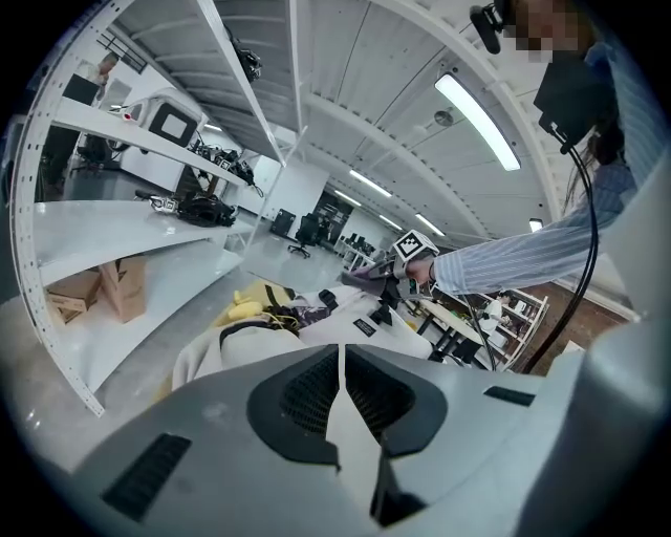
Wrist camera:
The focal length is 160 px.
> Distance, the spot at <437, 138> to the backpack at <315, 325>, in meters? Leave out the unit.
2.85
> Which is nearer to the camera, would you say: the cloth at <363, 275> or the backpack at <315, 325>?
backpack
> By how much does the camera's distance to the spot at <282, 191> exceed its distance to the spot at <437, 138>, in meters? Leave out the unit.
3.17
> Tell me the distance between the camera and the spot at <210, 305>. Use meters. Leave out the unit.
1.11
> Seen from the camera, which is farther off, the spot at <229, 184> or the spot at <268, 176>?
spot at <268, 176>
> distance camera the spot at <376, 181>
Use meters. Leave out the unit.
4.28
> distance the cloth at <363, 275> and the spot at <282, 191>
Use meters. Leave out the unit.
5.46
